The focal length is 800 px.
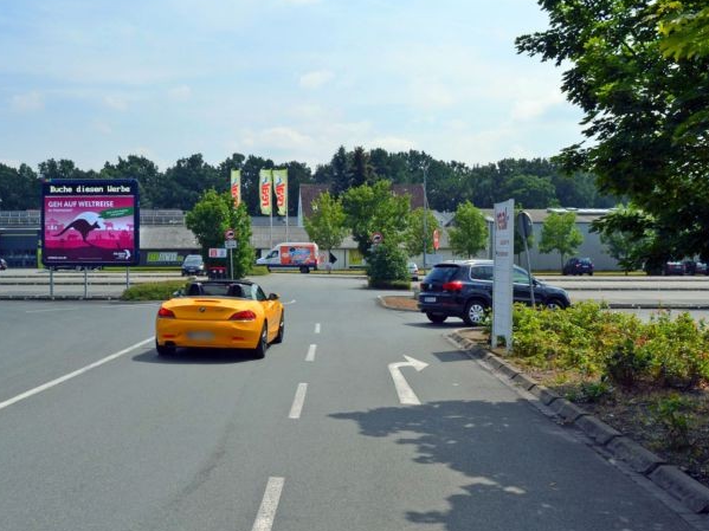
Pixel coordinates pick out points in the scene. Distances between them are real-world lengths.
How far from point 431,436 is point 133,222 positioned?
27.4 m

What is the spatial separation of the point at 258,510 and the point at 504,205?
1005 cm

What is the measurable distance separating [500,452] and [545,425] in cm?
155

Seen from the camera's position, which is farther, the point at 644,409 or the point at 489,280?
the point at 489,280

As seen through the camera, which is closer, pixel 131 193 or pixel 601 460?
pixel 601 460

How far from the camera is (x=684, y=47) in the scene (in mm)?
5475

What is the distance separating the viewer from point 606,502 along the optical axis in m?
5.77

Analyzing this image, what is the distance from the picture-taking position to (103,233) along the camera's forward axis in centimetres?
3320

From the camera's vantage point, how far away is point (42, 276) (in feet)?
196

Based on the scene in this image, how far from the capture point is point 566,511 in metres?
5.49

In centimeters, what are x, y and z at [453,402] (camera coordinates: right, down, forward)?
(121, 168, 986)

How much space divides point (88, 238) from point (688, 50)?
3067cm

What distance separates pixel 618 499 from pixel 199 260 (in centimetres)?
5848

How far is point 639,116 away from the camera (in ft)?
30.2

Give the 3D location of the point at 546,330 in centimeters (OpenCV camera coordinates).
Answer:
(344, 118, 1468)

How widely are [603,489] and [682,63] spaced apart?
4.89 m

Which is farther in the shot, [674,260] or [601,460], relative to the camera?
[674,260]

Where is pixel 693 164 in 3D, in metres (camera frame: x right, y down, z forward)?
(3.78, -1.12, 9.27)

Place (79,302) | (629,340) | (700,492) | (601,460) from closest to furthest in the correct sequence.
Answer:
(700,492) < (601,460) < (629,340) < (79,302)

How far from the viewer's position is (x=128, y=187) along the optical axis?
109 feet

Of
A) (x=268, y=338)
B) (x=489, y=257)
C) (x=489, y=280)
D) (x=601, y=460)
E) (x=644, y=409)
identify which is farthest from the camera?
(x=489, y=257)

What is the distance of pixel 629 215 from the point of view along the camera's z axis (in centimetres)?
1035

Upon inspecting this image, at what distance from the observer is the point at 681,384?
10.0 metres
